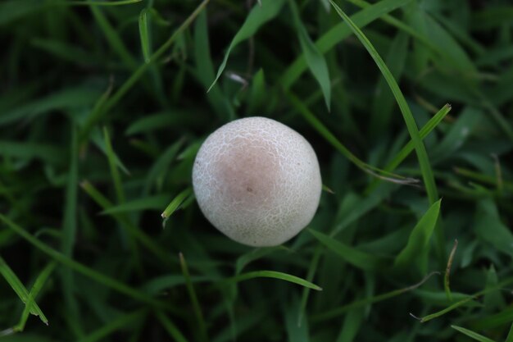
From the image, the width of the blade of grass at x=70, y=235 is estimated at 0.5 cm.
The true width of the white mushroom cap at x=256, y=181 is 3.9 cm.
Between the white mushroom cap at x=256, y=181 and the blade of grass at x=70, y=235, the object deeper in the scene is the blade of grass.
